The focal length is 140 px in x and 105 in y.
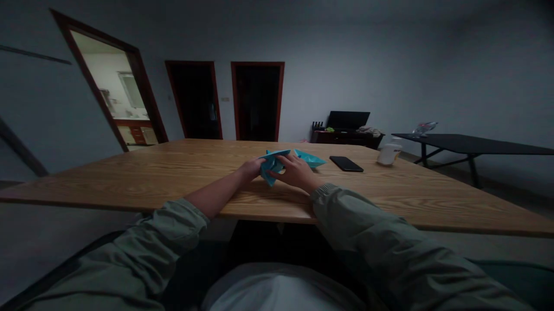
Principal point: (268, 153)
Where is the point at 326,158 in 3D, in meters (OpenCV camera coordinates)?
(0.273, 0.030, 0.632)

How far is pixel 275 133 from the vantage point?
2714mm

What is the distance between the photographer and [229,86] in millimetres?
2325

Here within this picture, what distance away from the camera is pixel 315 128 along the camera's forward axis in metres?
2.46

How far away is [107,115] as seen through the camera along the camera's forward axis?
1.55 metres

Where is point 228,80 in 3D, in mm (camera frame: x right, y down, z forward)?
(-656, -1630, 2253)

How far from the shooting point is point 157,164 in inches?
21.17

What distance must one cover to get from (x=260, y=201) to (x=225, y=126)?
101.23 inches

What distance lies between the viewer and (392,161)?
583 mm

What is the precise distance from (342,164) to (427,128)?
1586 millimetres

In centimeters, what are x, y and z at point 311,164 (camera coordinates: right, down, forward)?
(17.1, 5.7, 53.9)

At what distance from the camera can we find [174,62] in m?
1.99

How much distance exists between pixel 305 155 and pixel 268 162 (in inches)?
9.32

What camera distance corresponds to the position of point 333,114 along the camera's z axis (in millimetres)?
2340

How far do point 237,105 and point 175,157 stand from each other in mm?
2278

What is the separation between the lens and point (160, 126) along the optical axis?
2.27 m

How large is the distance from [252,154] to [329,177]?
0.37 metres
